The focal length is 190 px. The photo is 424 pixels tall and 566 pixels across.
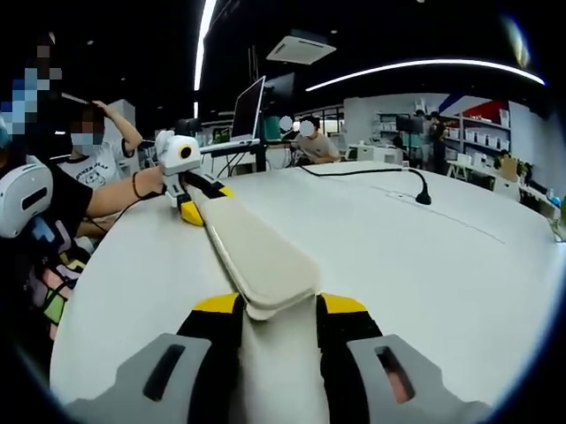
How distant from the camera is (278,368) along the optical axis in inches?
3.06

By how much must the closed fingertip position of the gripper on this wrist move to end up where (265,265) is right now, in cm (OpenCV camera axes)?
(-2.2, -1.6, 0.6)

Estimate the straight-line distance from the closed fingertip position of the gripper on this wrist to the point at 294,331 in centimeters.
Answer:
3.3

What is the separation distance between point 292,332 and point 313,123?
219.0cm

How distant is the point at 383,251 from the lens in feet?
0.580

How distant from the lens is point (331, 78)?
3570 mm

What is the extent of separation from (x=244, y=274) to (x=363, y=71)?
4.452m

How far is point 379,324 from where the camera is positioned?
3.80 inches

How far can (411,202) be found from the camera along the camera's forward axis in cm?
30.4

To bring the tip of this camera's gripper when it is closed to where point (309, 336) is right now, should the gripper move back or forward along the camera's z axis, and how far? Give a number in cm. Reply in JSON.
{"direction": "back", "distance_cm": 2.9}

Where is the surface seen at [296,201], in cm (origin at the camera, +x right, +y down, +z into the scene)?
(3.0, -1.8, 34.2)

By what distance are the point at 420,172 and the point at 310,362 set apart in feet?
2.784

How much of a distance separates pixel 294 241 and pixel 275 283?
10.0cm

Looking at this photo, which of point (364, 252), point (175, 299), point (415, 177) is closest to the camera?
point (175, 299)

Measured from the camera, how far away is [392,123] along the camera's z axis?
12.617 feet

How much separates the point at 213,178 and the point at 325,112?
595.4 cm

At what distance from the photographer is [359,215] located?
10.60 inches

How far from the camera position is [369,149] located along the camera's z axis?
283.2 centimetres

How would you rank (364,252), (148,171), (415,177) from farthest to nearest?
(415,177) > (148,171) > (364,252)

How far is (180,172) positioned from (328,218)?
28.1cm

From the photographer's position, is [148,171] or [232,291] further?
[148,171]

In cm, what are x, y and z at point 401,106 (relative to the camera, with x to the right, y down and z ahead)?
(312.3, -271.4, 348.1)

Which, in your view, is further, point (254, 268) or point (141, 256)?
point (141, 256)

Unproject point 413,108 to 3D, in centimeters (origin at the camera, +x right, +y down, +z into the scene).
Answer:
(330.8, -258.3, 322.9)

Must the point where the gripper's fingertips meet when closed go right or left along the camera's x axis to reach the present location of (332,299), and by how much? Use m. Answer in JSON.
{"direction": "right", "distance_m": 0.018}

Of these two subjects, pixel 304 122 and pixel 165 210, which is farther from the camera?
pixel 304 122

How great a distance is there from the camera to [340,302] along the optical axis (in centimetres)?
9.0
